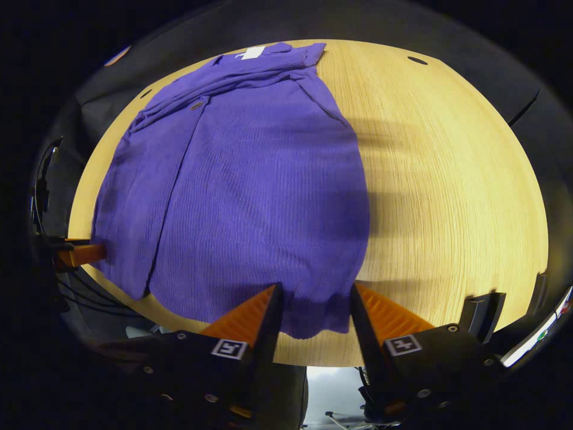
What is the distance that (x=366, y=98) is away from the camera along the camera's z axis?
190mm

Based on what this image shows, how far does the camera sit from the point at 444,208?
0.442ft

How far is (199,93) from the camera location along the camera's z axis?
0.656ft

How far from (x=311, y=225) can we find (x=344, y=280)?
5.5 centimetres

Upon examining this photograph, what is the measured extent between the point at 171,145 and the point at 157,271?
165 millimetres

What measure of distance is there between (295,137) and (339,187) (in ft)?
0.227

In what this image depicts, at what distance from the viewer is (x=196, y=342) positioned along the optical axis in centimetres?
6.5

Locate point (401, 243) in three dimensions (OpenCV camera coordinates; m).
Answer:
(0.094, 0.027, 0.135)

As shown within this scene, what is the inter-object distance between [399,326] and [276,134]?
0.199m

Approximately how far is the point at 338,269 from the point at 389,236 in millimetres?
52

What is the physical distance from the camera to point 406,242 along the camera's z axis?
0.440ft

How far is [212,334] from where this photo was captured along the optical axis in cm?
8.0

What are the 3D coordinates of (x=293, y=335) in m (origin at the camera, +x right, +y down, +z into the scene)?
(0.002, 0.115, 0.131)

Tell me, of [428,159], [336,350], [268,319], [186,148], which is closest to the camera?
[268,319]

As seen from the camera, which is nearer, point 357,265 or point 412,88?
point 357,265

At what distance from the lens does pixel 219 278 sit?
146 mm

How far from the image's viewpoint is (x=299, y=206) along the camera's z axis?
15.0 centimetres

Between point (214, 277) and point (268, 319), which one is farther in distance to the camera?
point (214, 277)

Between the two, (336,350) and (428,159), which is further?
(428,159)

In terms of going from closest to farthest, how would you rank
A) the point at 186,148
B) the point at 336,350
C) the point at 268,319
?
the point at 268,319, the point at 336,350, the point at 186,148

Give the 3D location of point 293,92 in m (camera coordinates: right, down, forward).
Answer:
(0.004, -0.165, 0.185)

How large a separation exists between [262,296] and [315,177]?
0.113 m

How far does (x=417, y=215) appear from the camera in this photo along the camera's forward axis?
0.454ft
